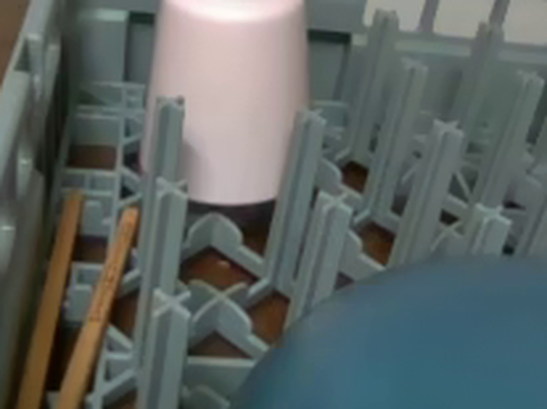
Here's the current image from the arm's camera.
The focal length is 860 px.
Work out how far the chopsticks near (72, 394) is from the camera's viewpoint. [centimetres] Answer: approx. 29.0 centimetres
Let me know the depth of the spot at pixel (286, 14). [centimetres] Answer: approx. 33.3 centimetres
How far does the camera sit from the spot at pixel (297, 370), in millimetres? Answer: approx. 224 millimetres
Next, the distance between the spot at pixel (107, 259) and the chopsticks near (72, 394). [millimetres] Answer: approx. 69 millimetres
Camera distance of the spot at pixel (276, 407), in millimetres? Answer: approx. 216 millimetres
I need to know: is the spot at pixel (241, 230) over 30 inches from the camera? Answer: nope
